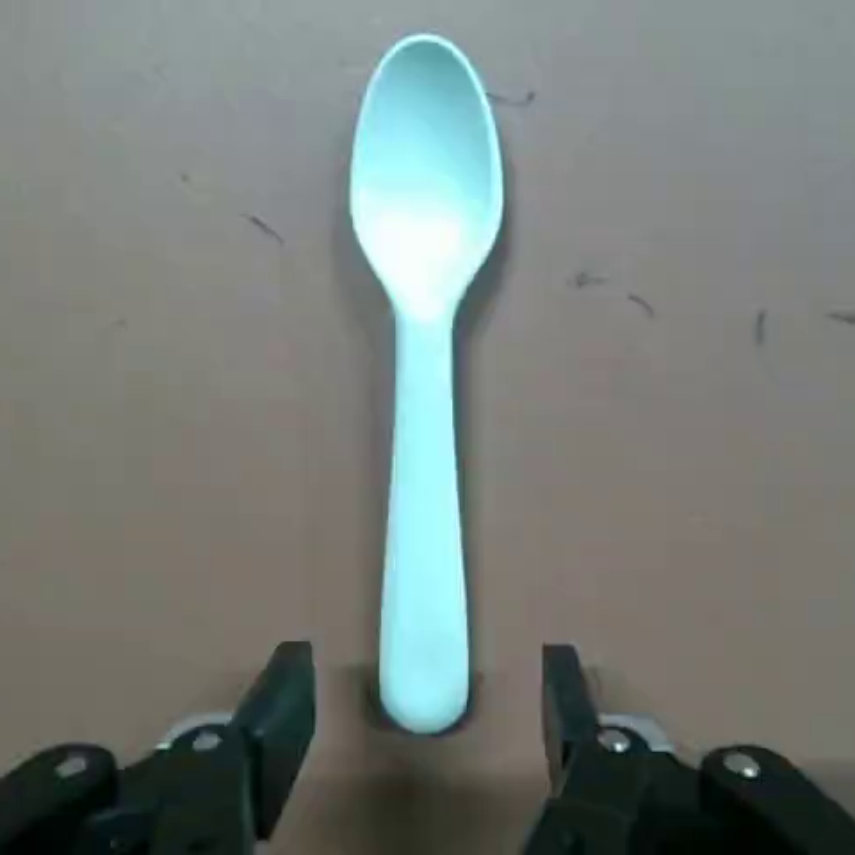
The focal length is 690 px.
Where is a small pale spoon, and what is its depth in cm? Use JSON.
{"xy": [423, 373], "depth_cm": 15.4}
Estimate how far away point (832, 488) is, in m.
0.161
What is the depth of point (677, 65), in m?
0.149
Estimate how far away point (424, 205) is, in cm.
14.9
